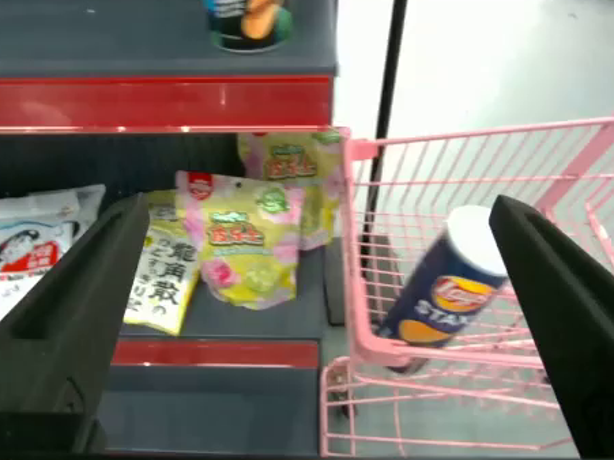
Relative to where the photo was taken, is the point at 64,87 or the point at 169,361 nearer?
the point at 64,87

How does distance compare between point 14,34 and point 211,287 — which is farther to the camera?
point 211,287

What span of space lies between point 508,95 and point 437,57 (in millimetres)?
412

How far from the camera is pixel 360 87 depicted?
1.988m

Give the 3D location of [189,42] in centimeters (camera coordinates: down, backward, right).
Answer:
(-14.5, -33.9, -9.2)

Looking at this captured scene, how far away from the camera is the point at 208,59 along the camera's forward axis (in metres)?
0.320

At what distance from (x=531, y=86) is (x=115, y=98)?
2.273 m

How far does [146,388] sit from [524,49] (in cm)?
239.5

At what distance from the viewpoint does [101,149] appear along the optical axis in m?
0.739

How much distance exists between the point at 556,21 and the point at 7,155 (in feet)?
9.144

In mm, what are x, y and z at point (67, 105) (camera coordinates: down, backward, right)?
(-93, -321, -179)

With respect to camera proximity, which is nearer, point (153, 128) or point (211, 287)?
point (153, 128)

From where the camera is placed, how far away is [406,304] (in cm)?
43.7

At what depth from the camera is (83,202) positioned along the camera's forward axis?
75.1 cm

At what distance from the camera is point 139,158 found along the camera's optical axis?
2.467 ft

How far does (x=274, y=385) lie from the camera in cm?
98.5

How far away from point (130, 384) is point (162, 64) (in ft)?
2.833

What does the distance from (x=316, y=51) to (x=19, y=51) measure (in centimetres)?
23.0

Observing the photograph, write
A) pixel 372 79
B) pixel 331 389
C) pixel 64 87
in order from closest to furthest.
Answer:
pixel 64 87
pixel 331 389
pixel 372 79

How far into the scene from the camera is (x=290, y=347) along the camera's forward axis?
0.639 m

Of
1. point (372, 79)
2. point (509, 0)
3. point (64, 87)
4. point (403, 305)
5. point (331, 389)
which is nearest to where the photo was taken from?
point (64, 87)

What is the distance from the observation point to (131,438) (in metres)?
0.915

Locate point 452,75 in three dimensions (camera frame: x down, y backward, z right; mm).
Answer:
(-750, -2196, 702)
